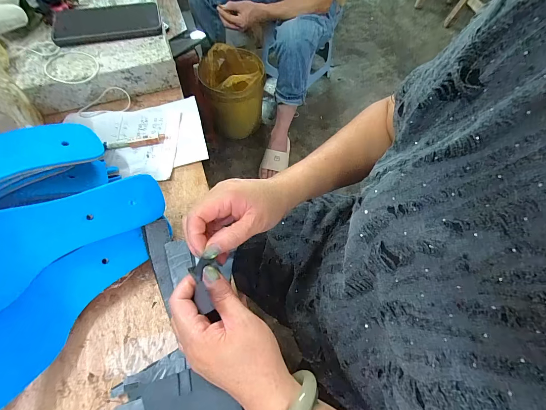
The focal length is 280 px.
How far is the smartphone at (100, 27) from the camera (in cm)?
45.6
